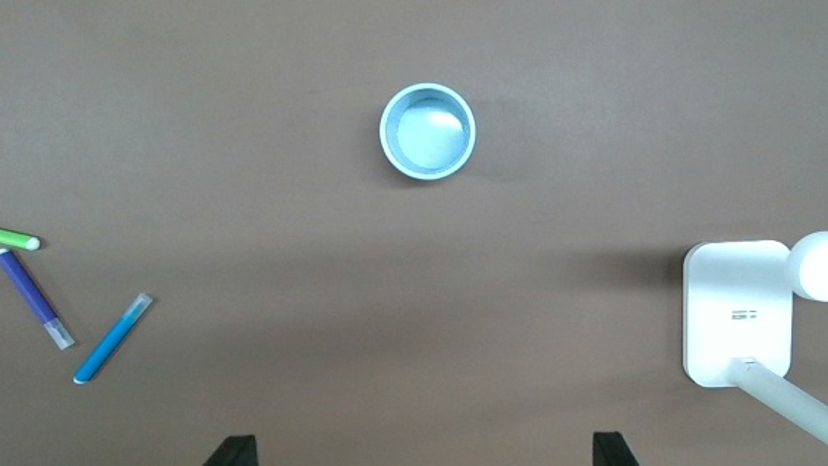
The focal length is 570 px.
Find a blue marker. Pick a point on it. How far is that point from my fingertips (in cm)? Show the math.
Where the fingertips would meet: at (426, 443), depth ≈ 16.4 cm
Blue marker: at (6, 257), depth ≈ 63.9 cm
Ahead = object depth - fingertip depth = 63.9 - 16.4 = 47.5 cm
Right of the fingertips ≈ -51.0 cm
Down from the fingertips ≈ -3.6 cm
Total distance = sqrt(ahead^2 + right^2 + down^2) = sqrt(47.5^2 + (-51.0)^2 + (-3.6)^2) = 69.8 cm
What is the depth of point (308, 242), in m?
0.645
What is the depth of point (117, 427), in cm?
67.4
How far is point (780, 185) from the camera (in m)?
0.634
